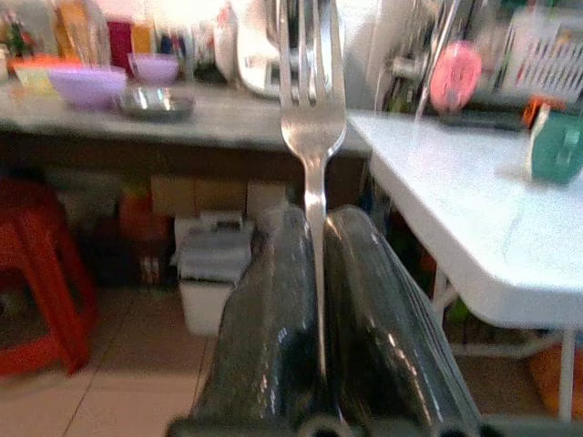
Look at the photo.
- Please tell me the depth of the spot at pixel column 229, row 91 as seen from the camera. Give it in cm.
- ~108 cm
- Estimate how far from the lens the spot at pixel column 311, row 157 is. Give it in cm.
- ~12 cm
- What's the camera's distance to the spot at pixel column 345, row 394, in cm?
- ~7 cm
